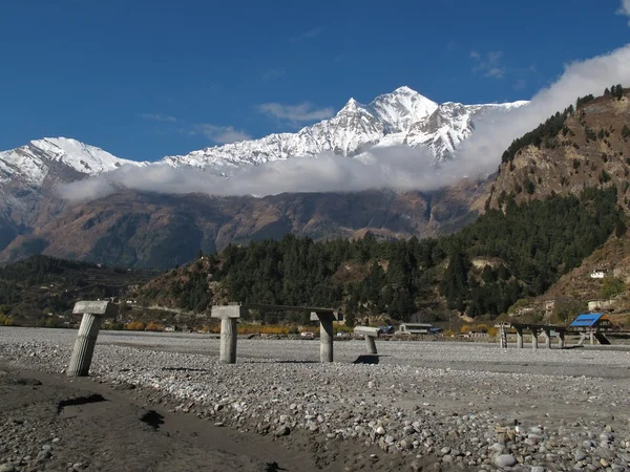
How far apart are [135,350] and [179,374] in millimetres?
18798

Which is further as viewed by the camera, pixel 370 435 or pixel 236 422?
pixel 236 422

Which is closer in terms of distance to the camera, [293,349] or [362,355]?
[362,355]

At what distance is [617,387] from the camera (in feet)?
59.3

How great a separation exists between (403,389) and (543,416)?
175 inches

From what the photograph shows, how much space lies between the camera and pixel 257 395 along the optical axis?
50.2ft

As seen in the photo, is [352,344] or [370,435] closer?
[370,435]

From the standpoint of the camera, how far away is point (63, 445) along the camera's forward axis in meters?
10.9

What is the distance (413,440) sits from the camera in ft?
34.5

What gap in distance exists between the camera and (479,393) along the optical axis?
51.7 ft

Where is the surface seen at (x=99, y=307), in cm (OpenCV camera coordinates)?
(-696, 232, 2072)

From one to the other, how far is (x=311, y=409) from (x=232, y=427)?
163 centimetres

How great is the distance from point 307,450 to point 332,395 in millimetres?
4084

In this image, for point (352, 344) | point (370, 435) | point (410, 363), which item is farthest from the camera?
point (352, 344)

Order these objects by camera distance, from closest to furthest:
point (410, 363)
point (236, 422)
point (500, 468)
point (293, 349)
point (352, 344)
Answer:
1. point (500, 468)
2. point (236, 422)
3. point (410, 363)
4. point (293, 349)
5. point (352, 344)

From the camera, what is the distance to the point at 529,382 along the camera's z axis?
62.1 feet

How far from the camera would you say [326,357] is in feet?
94.9

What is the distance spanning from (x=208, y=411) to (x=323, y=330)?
1485 cm

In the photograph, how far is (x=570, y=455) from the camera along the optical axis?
9.44 metres

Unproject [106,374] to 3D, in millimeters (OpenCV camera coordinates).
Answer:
(-6937, 4630, 21391)

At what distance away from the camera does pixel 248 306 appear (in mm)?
24688

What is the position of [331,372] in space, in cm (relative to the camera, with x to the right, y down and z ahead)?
(54, 458, 2147)

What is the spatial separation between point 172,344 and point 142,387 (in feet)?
122
